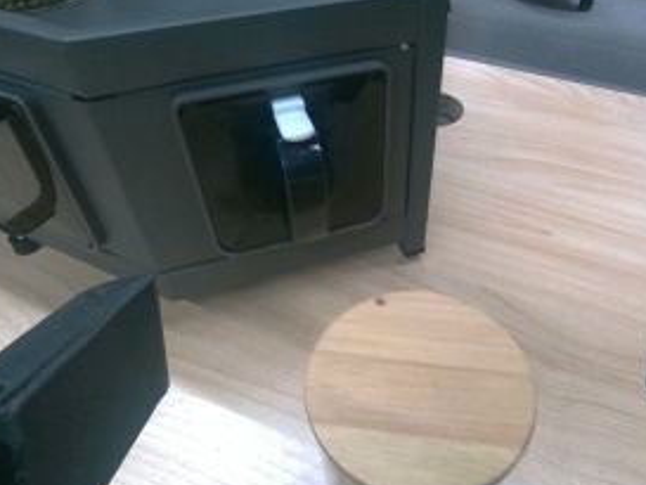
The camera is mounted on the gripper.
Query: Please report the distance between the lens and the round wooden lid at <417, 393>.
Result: 0.133 meters.
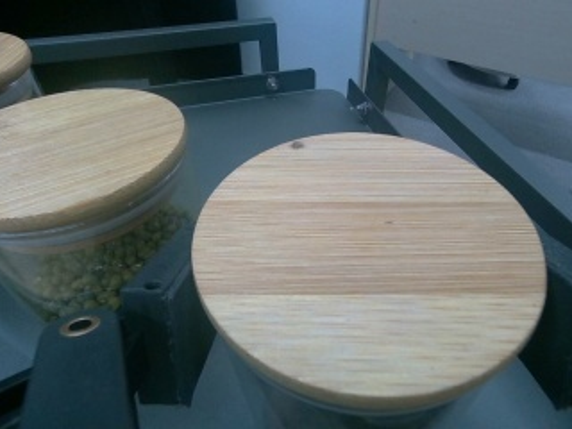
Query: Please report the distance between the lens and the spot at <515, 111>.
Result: 1.714 meters.
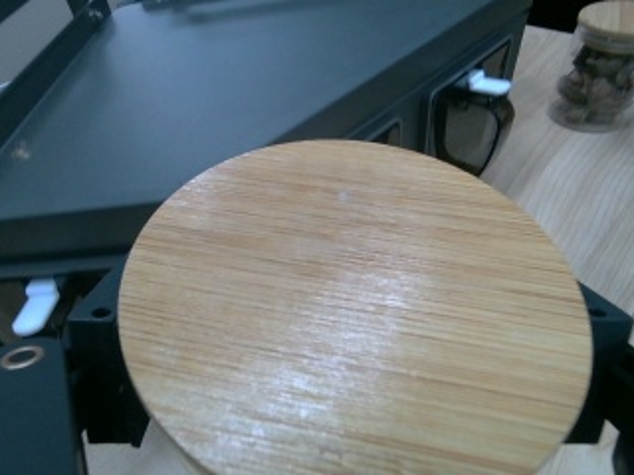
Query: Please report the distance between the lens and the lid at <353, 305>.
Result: 0.067 meters.
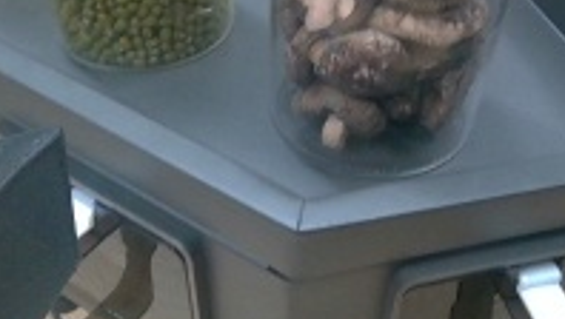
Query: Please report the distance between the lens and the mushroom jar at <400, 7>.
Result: 0.132 meters.
